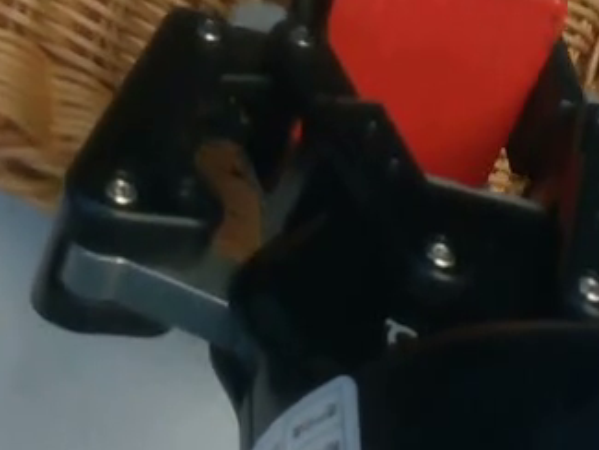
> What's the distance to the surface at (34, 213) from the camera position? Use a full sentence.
As far as I can tell, the surface at (34, 213) is 33.9 centimeters from the camera.
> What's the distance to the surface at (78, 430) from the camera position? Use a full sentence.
As far as I can tell, the surface at (78, 430) is 36.0 centimeters from the camera.
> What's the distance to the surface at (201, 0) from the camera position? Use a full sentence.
As far as I can tell, the surface at (201, 0) is 33.2 centimeters from the camera.
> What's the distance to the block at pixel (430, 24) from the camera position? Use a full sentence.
As far as I can tell, the block at pixel (430, 24) is 21.5 centimeters from the camera.
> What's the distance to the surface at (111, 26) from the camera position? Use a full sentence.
As far as I can tell, the surface at (111, 26) is 32.4 centimeters from the camera.
